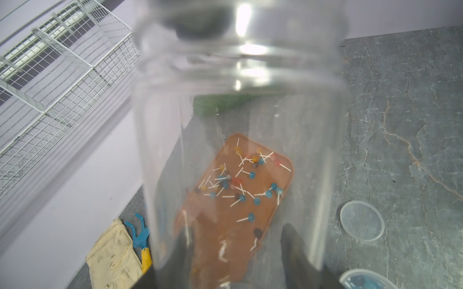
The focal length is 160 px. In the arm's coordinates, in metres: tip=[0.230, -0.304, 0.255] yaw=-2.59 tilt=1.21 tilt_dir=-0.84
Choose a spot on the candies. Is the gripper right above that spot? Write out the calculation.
Candies: pixel (238, 180)
Going straight down, the gripper lands at: (298, 269)
Error right in the picture ≈ -0.090 m
Error up in the picture ≈ 0.157 m
Picture right, in the arm's axes = (cos(yaw), sin(yaw)) = (cos(-2.59), sin(-2.59)) = (-0.852, -0.524)
Picture up, in the arm's axes = (-sin(yaw), cos(yaw)) = (0.524, -0.852)
Move = error right × picture right + error up × picture up = -0.090 × (-0.852, -0.524) + 0.157 × (0.524, -0.852) = (0.159, -0.087) m
Target = tip + move = (0.230, -0.304) + (0.159, -0.087) = (0.389, -0.391) m
Distance to move = √(0.159² + (-0.087)²) = 0.181 m
Lined up (within 0.02 m)? 0.181 ≥ 0.02, so no
